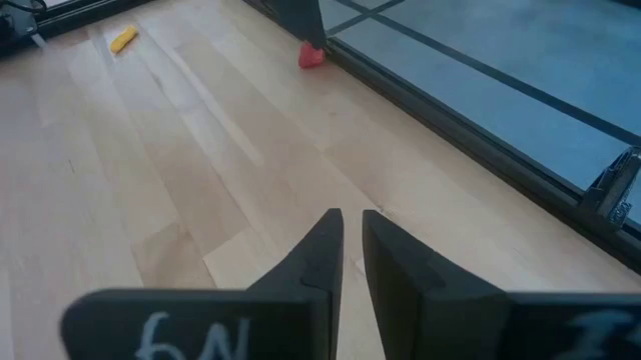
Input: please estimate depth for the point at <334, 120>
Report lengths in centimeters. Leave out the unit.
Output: 34.9
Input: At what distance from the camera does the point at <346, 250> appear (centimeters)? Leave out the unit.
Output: 25.3
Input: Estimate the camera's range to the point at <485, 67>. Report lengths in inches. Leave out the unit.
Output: 66.9
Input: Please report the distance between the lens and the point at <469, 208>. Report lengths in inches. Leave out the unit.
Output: 10.4
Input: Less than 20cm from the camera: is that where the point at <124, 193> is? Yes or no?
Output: No
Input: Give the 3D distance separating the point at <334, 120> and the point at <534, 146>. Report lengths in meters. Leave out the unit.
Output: 0.192
